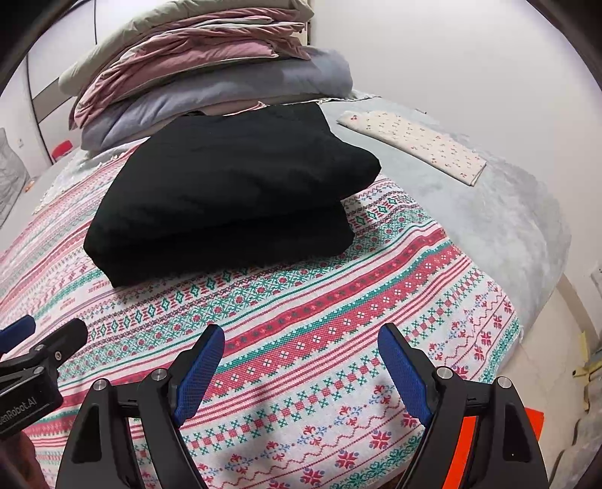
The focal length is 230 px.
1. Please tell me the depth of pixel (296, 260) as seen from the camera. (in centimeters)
Roughly 23 cm.
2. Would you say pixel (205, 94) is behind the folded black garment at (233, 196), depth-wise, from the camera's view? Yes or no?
Yes.
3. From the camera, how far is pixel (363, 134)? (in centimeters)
Roughly 44 cm.
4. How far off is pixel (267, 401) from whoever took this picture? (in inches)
Roughly 6 in.
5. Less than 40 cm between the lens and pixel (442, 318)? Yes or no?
Yes.
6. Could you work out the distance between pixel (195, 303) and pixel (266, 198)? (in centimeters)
Roughly 12 cm.
